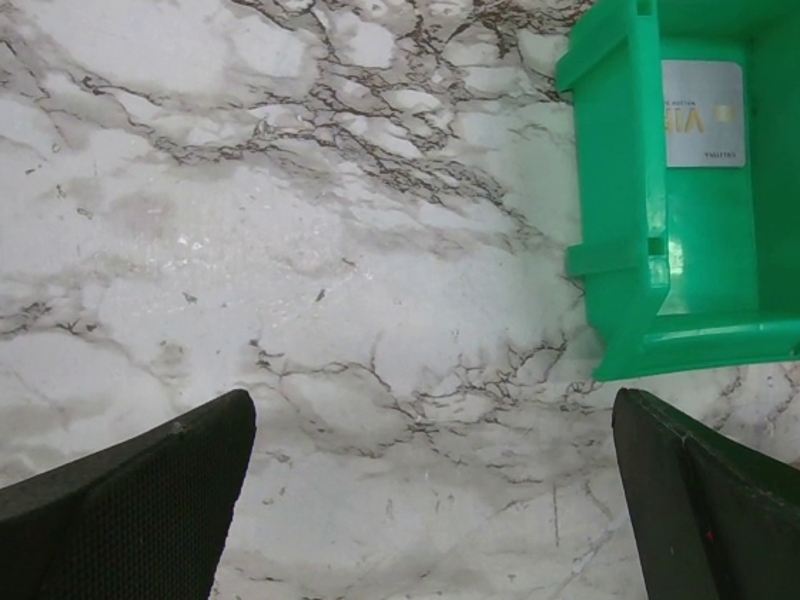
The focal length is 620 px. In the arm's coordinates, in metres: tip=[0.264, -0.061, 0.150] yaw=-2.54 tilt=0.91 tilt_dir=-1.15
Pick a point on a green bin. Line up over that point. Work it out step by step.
Green bin: pixel (727, 69)
Going straight down, the gripper lands at: (375, 370)
Gap right in the image ≈ 0.179 m
Gap up in the image ≈ 0.155 m
Image right, in the arm's axes = (cos(yaw), sin(yaw)) = (cos(-2.54), sin(-2.54)) = (-0.824, -0.566)
Image up, in the arm's axes = (-sin(yaw), cos(yaw)) = (0.566, -0.824)
Move = gap right × image right + gap up × image up = 0.179 × (-0.824, -0.566) + 0.155 × (0.566, -0.824) = (-0.060, -0.229) m
New position = tip + move = (0.264, -0.061) + (-0.060, -0.229) = (0.204, -0.290) m
Distance to move = √((-0.060)² + (-0.229)²) = 0.237 m
Lined up before moving (within 0.02 m)? 0.237 ≥ 0.02, so no
